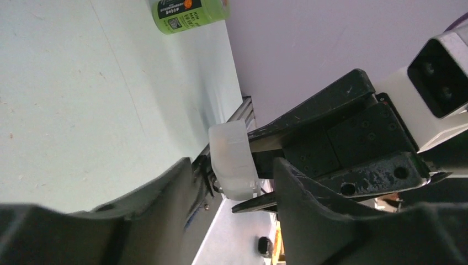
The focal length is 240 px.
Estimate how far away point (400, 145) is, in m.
0.159
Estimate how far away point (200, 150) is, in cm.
46.1
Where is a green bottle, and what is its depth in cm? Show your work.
Location: (179, 15)
Endpoints: (153, 17), (228, 17)
Size in the image = 228 - 153 = 75 px
Physical size ≈ 11.3 cm
Depth = focal length * physical size / size in the image = 240 * 11.3 / 75 = 36.2 cm
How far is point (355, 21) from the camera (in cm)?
62.3
